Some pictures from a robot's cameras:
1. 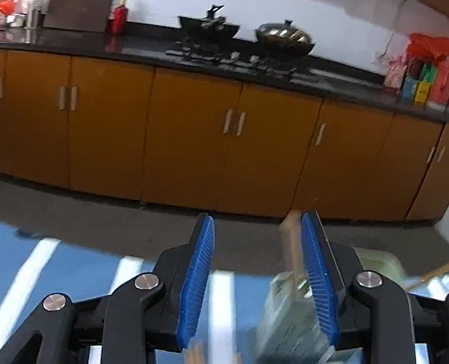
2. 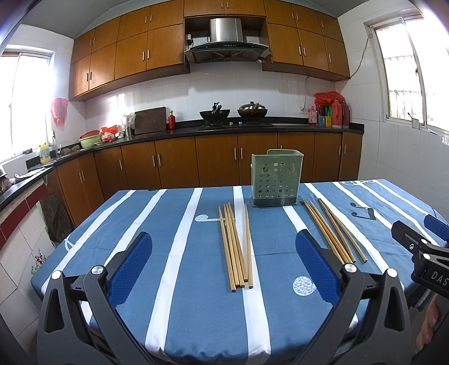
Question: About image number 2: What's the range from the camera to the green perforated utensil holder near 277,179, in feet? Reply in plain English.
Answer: The green perforated utensil holder near 277,179 sits about 1.4 ft away.

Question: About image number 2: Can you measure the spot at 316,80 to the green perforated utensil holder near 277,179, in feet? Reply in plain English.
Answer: approx 7.3 ft

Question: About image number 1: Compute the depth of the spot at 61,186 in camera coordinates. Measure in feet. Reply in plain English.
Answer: I'd estimate 4.8 ft.

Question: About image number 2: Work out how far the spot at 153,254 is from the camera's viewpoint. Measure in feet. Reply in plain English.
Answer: The camera is 1.0 ft from the spot at 153,254.

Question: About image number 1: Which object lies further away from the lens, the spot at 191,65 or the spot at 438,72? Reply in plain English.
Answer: I'd go with the spot at 438,72.

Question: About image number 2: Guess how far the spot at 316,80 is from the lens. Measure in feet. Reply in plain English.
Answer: I'd estimate 5.9 ft.

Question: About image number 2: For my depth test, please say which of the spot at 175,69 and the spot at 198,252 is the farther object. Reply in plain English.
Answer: Probably the spot at 175,69.

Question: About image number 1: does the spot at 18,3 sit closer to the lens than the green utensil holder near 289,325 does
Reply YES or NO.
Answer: NO

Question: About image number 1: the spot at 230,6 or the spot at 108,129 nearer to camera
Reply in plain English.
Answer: Closer: the spot at 108,129

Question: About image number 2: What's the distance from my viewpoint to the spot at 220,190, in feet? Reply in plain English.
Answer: I'd say 1.9 ft.

